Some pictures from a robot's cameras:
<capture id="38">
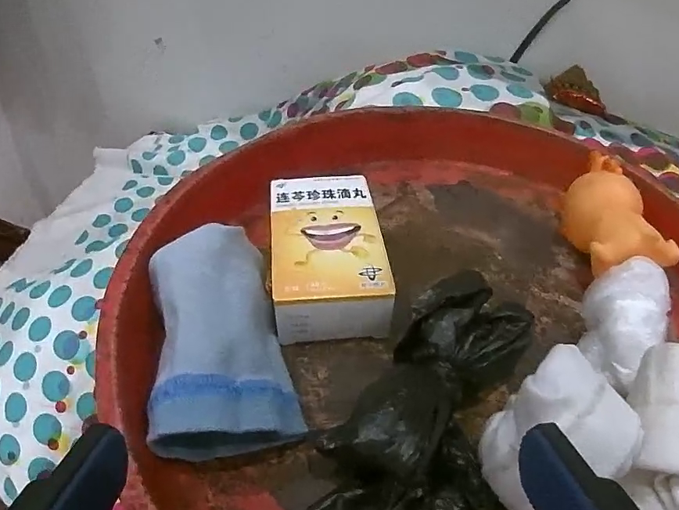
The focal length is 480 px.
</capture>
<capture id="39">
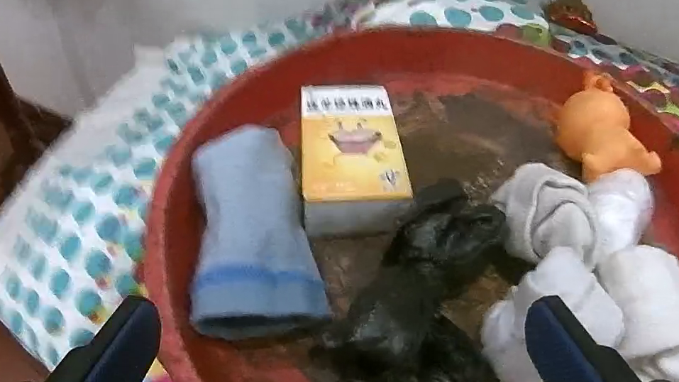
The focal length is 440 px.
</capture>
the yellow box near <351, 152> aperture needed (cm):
5.0
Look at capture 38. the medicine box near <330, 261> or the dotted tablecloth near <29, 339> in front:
medicine box
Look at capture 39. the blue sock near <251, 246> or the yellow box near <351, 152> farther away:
yellow box
